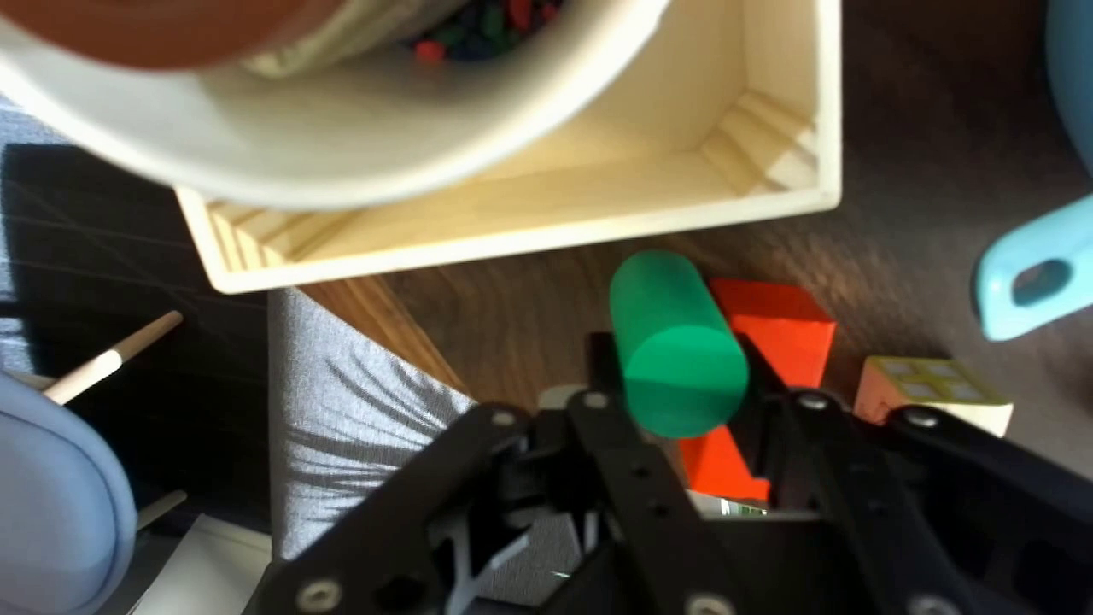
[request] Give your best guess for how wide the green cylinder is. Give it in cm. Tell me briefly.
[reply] 2.6cm or so.
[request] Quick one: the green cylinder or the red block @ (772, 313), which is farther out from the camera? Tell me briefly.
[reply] I'd go with the red block.
